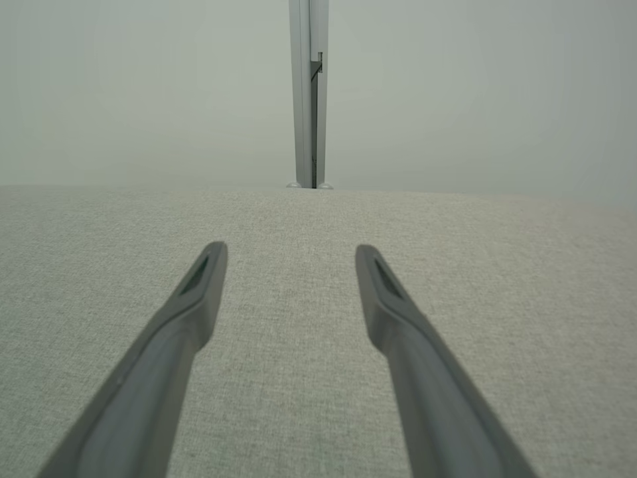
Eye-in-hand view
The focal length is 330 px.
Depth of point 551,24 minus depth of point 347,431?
~35.7 cm

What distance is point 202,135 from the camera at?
~68.2 cm

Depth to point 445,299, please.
~24.1 cm

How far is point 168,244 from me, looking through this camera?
~29.6 cm

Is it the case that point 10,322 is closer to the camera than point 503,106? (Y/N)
Y

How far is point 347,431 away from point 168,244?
~22.3 cm

